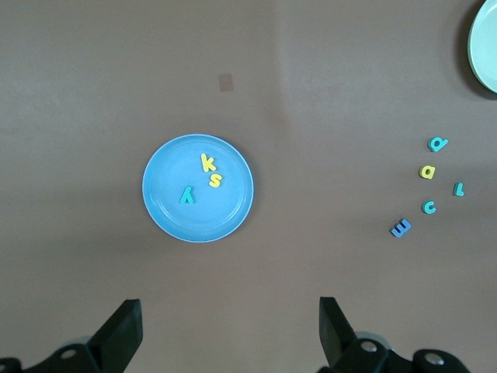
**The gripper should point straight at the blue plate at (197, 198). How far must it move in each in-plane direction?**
Left 8.9 cm / up 1.1 cm

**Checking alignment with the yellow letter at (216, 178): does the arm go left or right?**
Left

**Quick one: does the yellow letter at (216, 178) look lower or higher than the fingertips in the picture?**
Higher

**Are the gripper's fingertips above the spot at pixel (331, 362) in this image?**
Yes

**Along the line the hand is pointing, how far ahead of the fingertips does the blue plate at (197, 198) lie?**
39.8 cm

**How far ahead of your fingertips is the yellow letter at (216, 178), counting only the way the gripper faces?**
39.5 cm

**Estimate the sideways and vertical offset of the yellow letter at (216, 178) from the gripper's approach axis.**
Left 5.4 cm / up 4.9 cm

